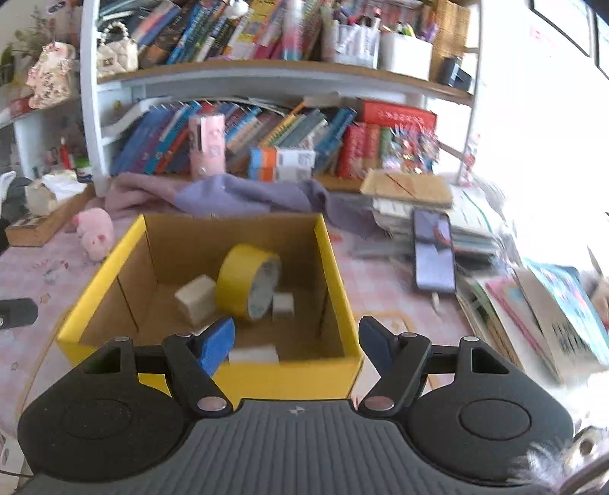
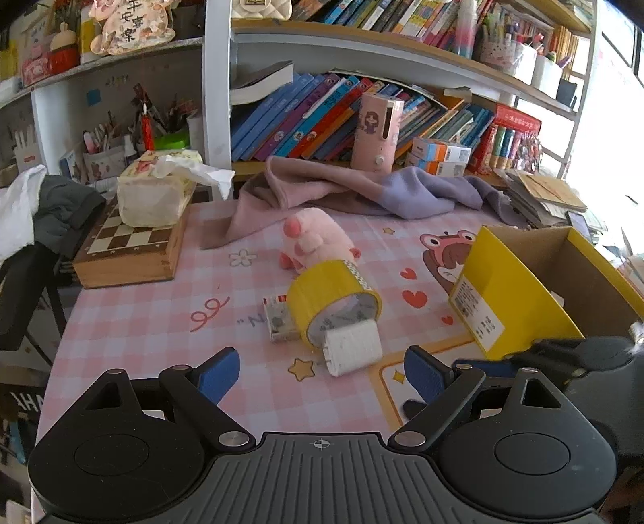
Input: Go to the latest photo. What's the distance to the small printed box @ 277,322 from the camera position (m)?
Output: 0.303 m
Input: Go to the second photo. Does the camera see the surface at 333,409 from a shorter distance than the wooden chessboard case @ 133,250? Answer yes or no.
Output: yes
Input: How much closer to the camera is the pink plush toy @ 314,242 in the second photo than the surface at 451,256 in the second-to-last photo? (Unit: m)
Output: 0.078 m
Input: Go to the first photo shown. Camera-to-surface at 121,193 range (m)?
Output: 0.536 m
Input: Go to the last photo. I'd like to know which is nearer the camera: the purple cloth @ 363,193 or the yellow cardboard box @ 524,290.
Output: the yellow cardboard box
